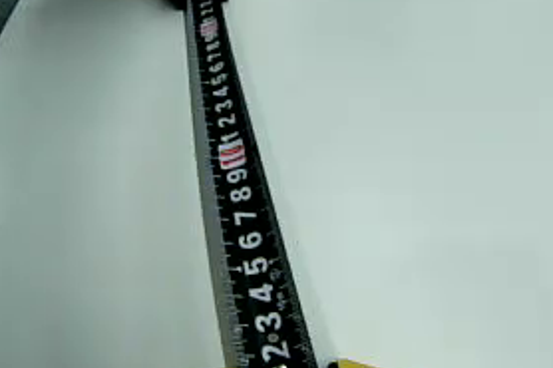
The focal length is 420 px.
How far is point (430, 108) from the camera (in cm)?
19.7
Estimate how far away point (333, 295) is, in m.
0.142
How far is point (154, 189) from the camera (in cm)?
17.2
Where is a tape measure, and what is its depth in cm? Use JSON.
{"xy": [255, 293], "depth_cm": 13.5}
